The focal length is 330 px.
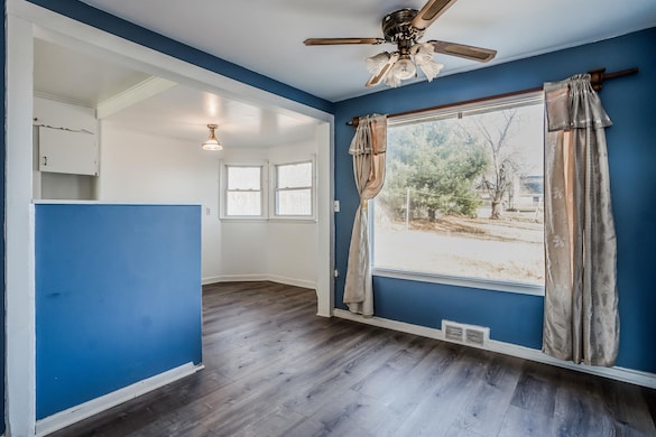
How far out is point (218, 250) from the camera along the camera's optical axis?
604 cm

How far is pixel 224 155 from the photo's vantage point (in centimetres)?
613

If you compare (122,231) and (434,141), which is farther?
(434,141)

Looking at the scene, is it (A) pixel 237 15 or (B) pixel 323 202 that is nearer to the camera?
(A) pixel 237 15

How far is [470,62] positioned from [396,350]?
2.64 m

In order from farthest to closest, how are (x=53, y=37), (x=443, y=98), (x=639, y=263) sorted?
(x=443, y=98) → (x=639, y=263) → (x=53, y=37)

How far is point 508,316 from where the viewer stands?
290 centimetres

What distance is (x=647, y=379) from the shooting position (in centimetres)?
234

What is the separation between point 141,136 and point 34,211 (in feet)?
12.0

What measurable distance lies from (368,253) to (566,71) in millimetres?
2380

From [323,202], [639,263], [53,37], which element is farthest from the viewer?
[323,202]

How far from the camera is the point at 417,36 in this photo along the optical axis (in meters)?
2.11

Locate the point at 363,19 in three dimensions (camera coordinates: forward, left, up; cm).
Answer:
(225, -24, 133)

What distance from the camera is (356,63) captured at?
115 inches

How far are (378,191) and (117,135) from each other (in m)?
3.89

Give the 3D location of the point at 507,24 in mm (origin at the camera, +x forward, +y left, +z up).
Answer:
(2305, -1242, 1344)

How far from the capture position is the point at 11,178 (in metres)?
1.78

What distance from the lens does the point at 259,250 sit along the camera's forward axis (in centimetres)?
621

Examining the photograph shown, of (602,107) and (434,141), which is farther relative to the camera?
(434,141)

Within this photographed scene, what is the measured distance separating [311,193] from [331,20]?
11.7ft

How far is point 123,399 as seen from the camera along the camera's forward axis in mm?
2243

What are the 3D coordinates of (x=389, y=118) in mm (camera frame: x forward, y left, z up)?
(3588, -665, 1076)

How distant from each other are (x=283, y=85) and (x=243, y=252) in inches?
141
